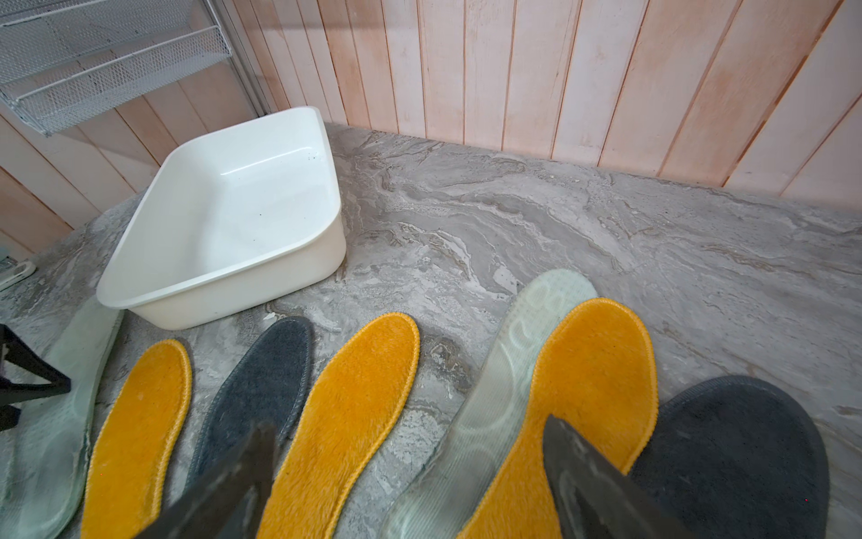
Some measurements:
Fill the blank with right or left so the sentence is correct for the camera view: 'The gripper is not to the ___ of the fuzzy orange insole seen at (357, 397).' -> left
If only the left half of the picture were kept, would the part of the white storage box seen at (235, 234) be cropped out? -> no
